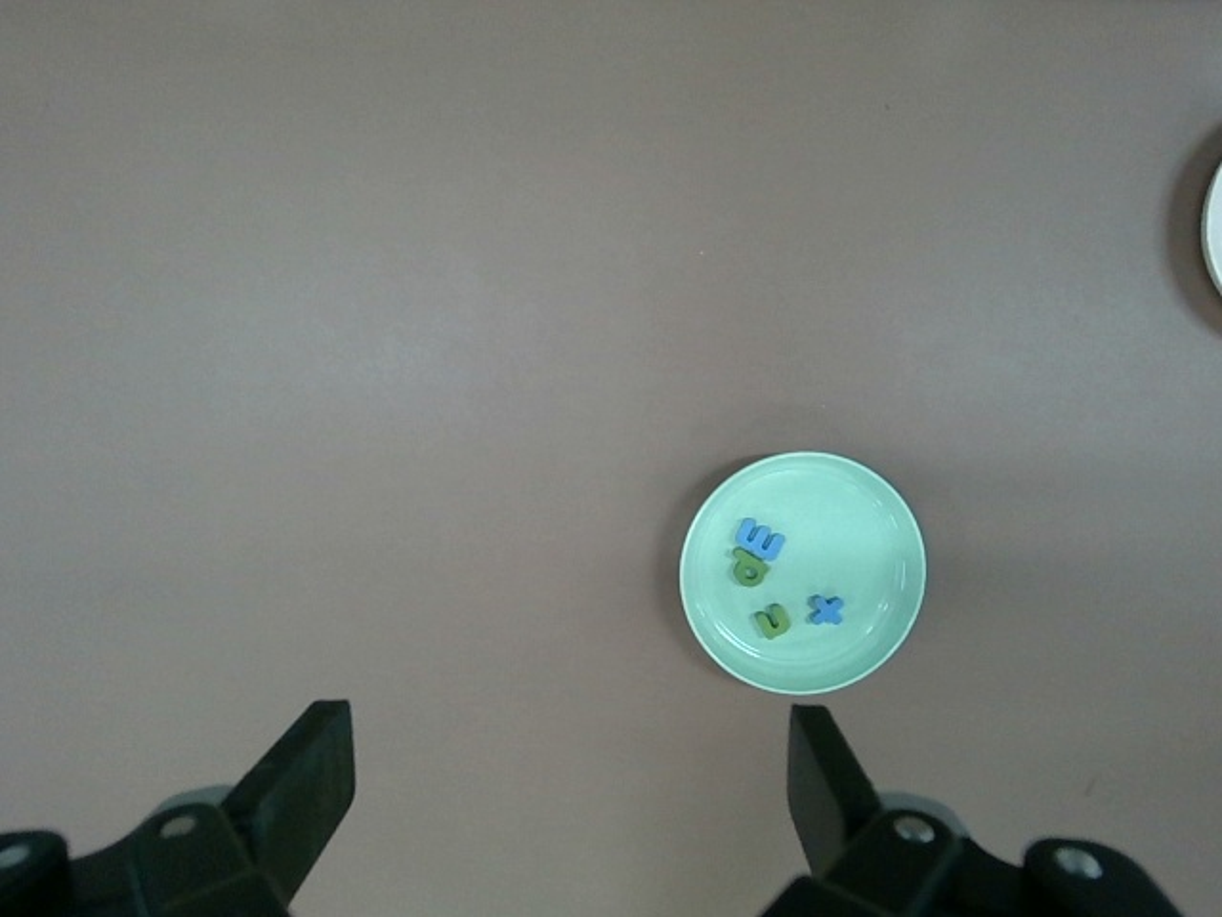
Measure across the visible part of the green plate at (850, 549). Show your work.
Real size ≈ 19.8 cm
Edges: (680, 574), (925, 574)
Size in the image = 925 - 680 = 245 px
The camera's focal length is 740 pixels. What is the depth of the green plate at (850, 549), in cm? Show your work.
Distance = focal length * real size / size in the image = 740 * 19.8 / 245 = 59.8 cm
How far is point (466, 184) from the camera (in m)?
0.595
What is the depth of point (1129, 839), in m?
0.645
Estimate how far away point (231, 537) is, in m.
0.621
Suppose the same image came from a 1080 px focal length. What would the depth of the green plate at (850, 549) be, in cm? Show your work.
Distance = focal length * real size / size in the image = 1080 * 19.8 / 245 = 87.3 cm
